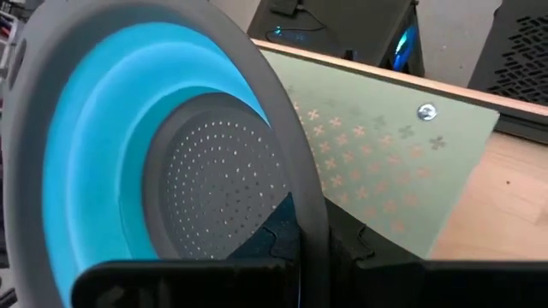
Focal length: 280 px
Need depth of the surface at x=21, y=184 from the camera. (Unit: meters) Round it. 0.16 meters
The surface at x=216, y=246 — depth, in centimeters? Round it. 16 centimeters
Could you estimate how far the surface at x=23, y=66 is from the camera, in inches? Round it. 6 inches
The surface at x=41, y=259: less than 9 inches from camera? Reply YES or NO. YES
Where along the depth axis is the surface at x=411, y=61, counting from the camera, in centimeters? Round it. 82 centimeters
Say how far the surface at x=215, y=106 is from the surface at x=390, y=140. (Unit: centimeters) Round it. 10 centimeters
